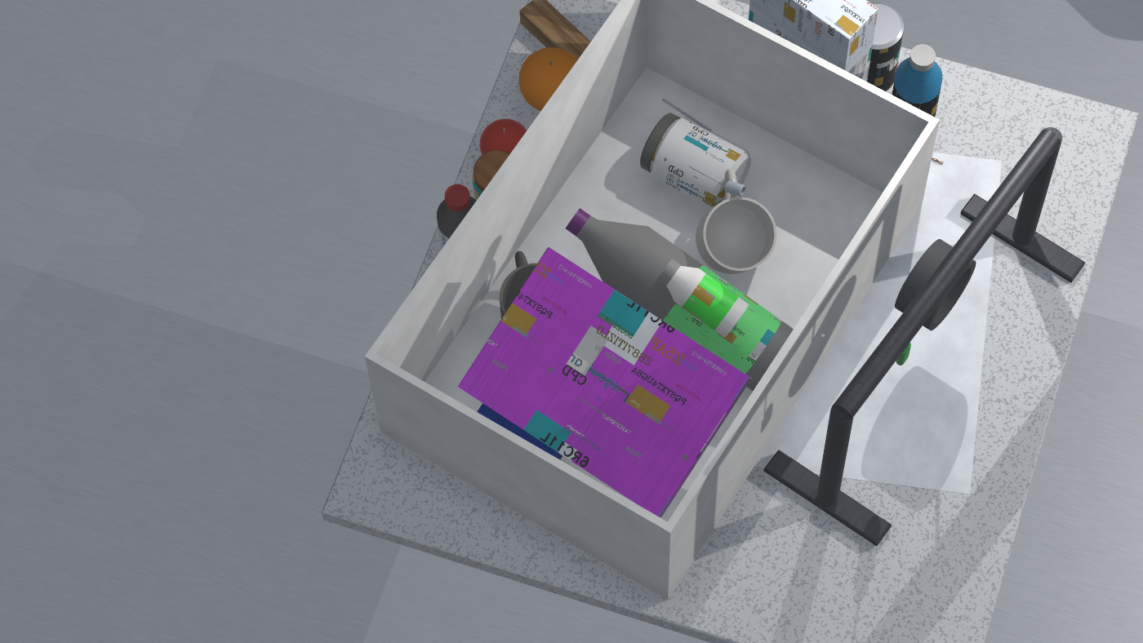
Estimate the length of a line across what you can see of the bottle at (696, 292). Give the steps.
Actual span ~ 10.2 cm
Endpoints: (665, 269), (737, 321)
Span in pixels = sqrt((737 - 665)**2 + (321 - 269)**2) = 89 px
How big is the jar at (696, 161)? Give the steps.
Actual span ~ 10.4 cm
Endpoints: (649, 136), (723, 176)
Span in pixels = sqrt((723 - 649)**2 + (176 - 136)**2) = 84 px
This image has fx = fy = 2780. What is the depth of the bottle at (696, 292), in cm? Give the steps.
Distance from the camera = focal length * actual span / span in pixels = 2780 * 10.2 / 89 = 318.6 cm
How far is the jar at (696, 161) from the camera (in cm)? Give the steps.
Distance from the camera = focal length * actual span / span in pixels = 2780 * 10.4 / 84 = 344.2 cm
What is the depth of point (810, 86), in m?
3.315
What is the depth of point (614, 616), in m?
3.869
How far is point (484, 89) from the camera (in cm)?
422.8
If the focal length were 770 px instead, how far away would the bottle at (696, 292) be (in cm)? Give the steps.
Distance from the camera = focal length * actual span / span in pixels = 770 * 10.2 / 89 = 88.2 cm
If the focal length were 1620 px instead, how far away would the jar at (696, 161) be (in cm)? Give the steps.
Distance from the camera = focal length * actual span / span in pixels = 1620 * 10.4 / 84 = 200.6 cm
